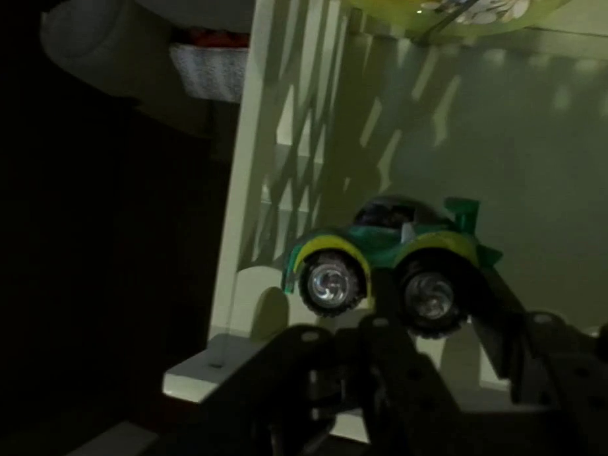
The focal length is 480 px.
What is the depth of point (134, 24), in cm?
163.9
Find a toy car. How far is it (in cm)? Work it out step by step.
Location: (399, 238)
Endpoints: (300, 239), (469, 272)
Size in the image = sqrt((469 - 300)^2 + (272 - 239)^2) = 172 px
Actual size ≈ 6.2 cm
Depth = focal length * actual size / size in the image = 480 * 6.2 / 172 = 17.3 cm
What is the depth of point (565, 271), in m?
0.488
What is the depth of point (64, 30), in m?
1.619
